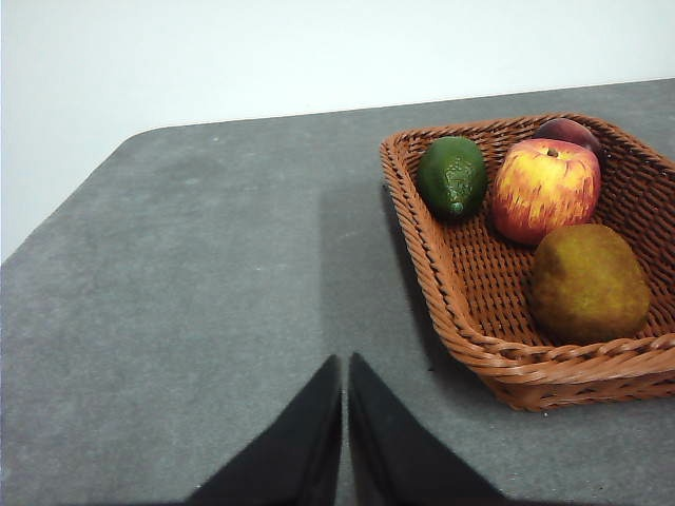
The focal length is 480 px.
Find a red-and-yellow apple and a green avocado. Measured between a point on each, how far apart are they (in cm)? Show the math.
Red-and-yellow apple: at (546, 181), depth: about 30.9 cm
Green avocado: at (450, 173), depth: about 36.1 cm
Difference across the image: about 5.2 cm
Depth difference = 36.1 - 30.9 = 5.2 cm
Total distance = sqrt(difference across the image^2 + depth difference^2) = sqrt(5.2^2 + 5.2^2) = 7.4 cm
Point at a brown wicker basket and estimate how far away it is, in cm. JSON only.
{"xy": [471, 273], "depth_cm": 32.9}
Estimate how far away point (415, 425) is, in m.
0.087
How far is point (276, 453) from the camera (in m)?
0.078
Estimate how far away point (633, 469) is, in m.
0.216
